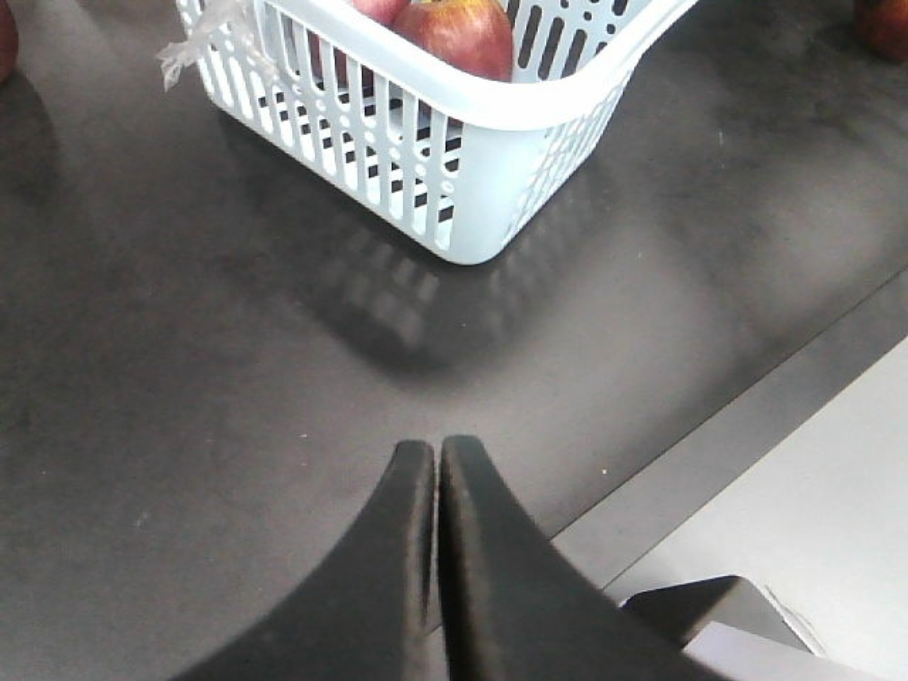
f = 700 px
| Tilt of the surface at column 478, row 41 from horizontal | 50 degrees |
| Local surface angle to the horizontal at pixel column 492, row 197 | 84 degrees |
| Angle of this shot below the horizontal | 60 degrees |
